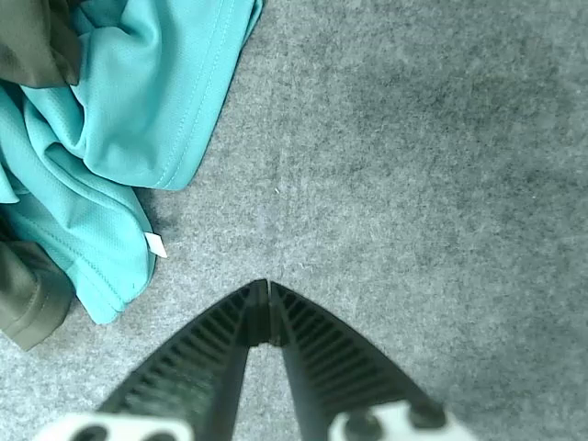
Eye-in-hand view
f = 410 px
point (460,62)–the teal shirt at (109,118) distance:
16.9 cm.
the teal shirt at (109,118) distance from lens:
18.7 cm.
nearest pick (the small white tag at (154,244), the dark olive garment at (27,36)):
The dark olive garment.
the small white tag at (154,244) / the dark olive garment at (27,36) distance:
11.1 cm.
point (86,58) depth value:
18.0 cm.
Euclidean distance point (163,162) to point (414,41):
14.0 cm.
